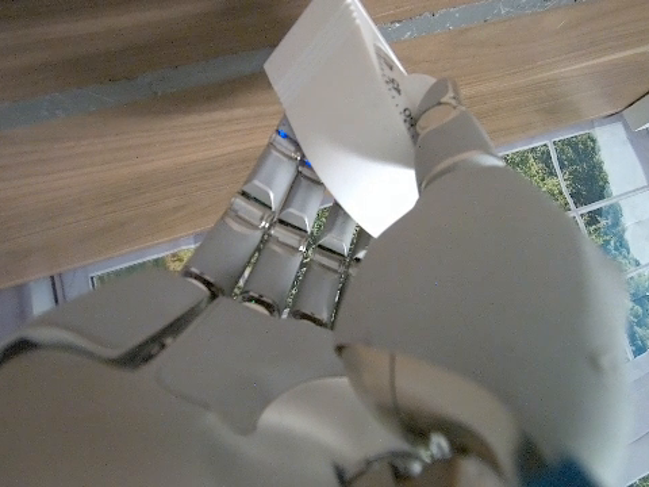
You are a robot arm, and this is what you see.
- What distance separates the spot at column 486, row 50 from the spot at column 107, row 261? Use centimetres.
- 50.2 centimetres.
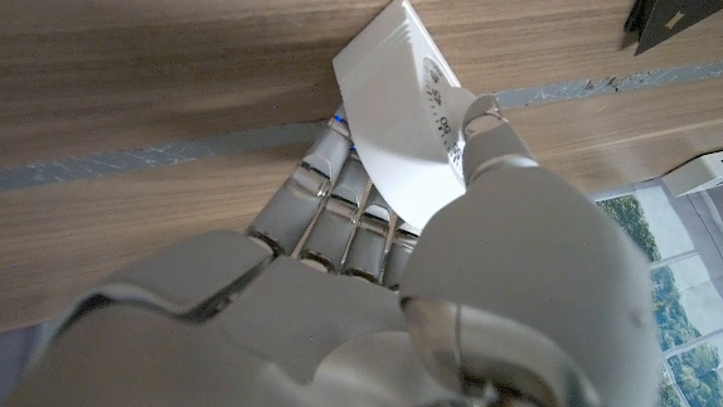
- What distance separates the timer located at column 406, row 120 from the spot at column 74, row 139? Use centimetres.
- 16.6 centimetres.
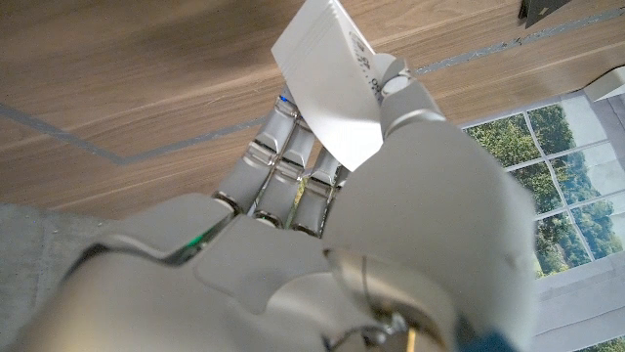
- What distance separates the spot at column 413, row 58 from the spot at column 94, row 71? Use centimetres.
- 38.1 centimetres.
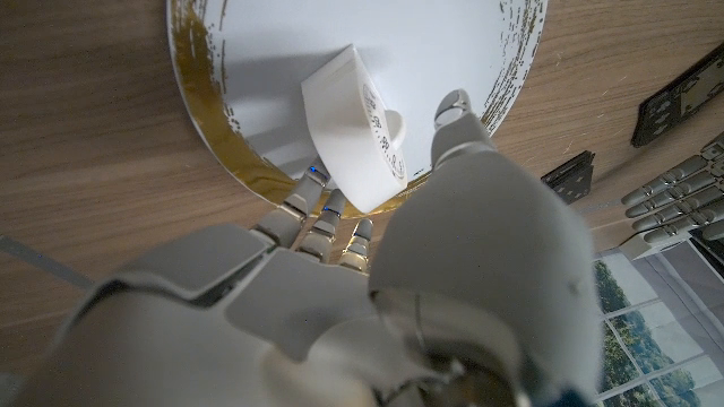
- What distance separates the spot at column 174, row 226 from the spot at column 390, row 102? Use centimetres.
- 22.9 centimetres.
